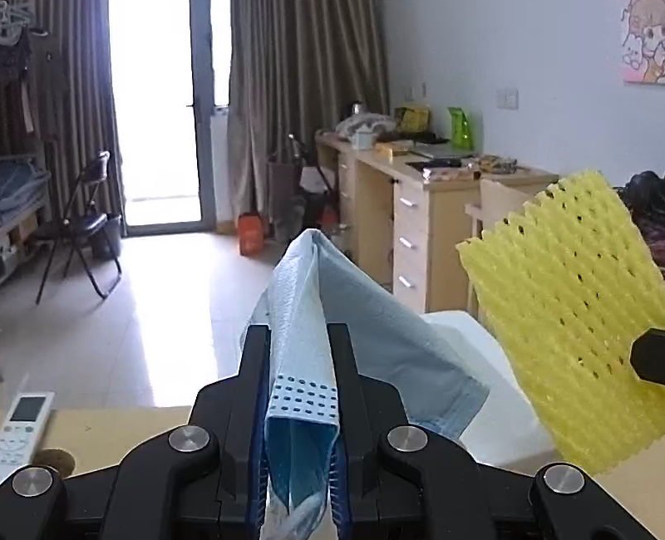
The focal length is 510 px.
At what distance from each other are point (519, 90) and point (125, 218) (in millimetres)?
2918

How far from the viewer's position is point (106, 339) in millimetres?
2176

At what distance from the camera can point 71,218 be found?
2.740 meters

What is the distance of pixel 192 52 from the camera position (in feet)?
11.060

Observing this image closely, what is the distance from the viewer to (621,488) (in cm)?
38.7

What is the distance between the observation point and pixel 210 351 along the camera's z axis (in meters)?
2.141

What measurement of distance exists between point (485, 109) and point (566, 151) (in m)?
0.644

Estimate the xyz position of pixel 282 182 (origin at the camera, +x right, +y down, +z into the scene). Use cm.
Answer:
(-32.4, -56.4, 326.6)

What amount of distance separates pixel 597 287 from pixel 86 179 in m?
2.767

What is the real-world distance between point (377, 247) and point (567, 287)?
8.216 ft

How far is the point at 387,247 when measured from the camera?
8.783ft

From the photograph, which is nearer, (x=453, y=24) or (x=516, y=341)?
(x=516, y=341)

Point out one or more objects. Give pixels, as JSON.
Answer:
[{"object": "white foam box", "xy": [491, 377]}, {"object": "blue face mask", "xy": [358, 336]}]

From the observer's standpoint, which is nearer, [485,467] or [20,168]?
[485,467]

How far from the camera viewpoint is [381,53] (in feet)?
11.474

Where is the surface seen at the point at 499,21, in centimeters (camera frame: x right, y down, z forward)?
(77.3, -109.2, 202.3)

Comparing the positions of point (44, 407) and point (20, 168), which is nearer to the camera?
point (44, 407)

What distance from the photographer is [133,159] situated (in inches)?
139.28
